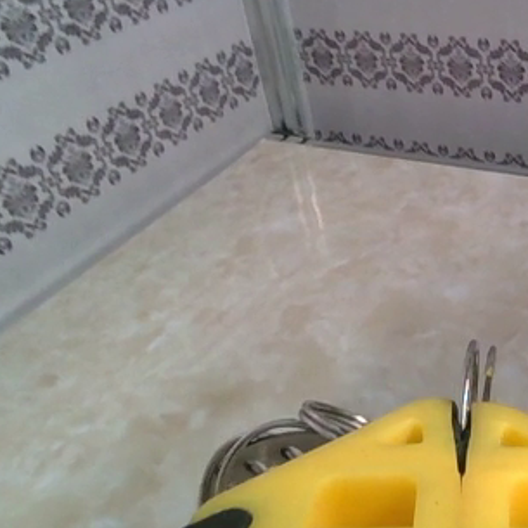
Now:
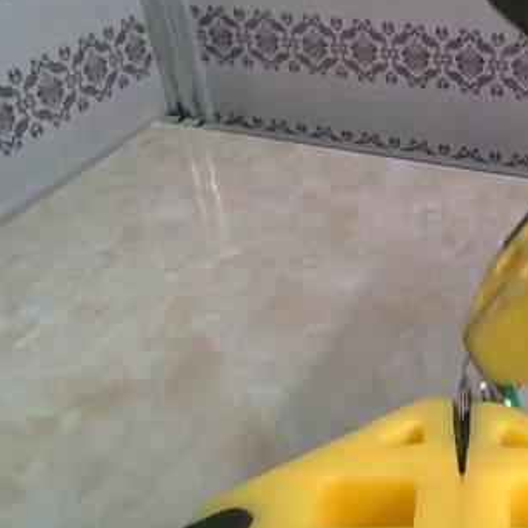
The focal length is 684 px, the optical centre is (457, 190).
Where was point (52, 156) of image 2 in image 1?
[172, 173]
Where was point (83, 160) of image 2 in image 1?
[199, 176]
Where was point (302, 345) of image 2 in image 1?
[410, 352]
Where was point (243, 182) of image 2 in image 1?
[347, 196]
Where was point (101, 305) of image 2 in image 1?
[221, 311]
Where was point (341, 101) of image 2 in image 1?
[437, 117]
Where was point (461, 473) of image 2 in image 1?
on the gripper
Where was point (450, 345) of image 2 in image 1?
out of view
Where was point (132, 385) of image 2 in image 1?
[253, 386]
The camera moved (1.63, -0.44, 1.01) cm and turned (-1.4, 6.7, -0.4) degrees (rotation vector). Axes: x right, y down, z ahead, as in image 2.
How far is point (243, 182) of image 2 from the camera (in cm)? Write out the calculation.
Same point in image 1: (347, 196)
Lens distortion: small
Without the rotation = (347, 196) rotated by (1.4, -6.7, 0.4) degrees = (263, 178)
Parallax in x = 263 − 243 = 20 px
Pixels from centre = 263 − 457 = -194 px
Depth = (focal length × move right − pixels from centre × move ahead) ÷ parallax = (684 × 1.63 − (-194) × 1.01) ÷ 20 = (1114.92 − (-195.94)) ÷ 20 = 1310.86 ÷ 20 = 65.5 cm
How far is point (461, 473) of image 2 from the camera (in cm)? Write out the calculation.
Same point in image 1: it moves with the camera, so can't triangulate
Depth by eye ≈ 7.2 cm
